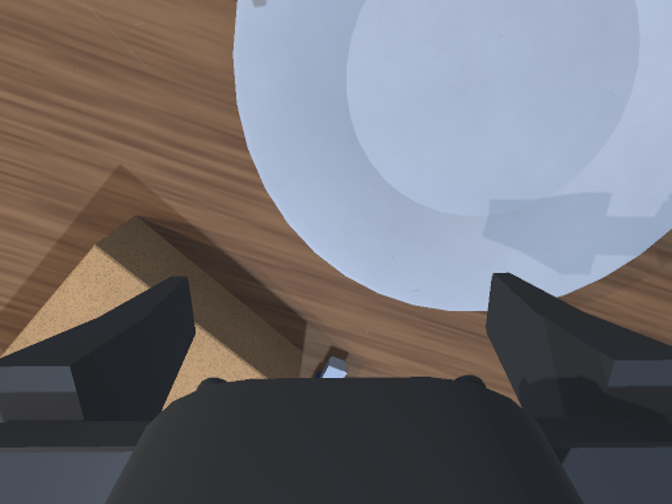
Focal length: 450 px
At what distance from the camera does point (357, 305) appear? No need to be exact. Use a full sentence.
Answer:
The estimated depth of point (357, 305) from the camera is 27 cm.
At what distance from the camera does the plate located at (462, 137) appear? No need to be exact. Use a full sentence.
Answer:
The estimated depth of the plate located at (462, 137) from the camera is 23 cm.
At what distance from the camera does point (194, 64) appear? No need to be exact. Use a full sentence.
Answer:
The estimated depth of point (194, 64) from the camera is 22 cm.
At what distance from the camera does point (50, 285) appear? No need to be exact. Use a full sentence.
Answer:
The estimated depth of point (50, 285) from the camera is 27 cm.
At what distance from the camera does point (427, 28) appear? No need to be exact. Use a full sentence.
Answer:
The estimated depth of point (427, 28) from the camera is 21 cm.
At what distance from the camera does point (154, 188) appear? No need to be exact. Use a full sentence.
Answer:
The estimated depth of point (154, 188) from the camera is 24 cm.
